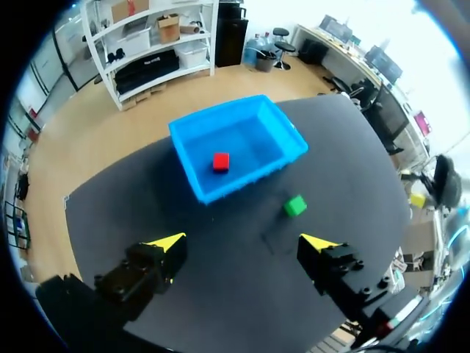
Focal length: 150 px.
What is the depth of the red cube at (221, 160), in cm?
28.4
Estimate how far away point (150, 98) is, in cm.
123.6
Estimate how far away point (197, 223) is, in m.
0.275
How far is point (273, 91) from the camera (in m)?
1.478
